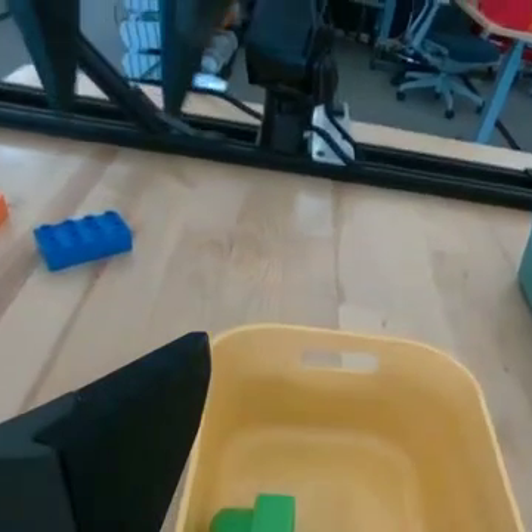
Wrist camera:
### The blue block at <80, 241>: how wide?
About 3.3 centimeters

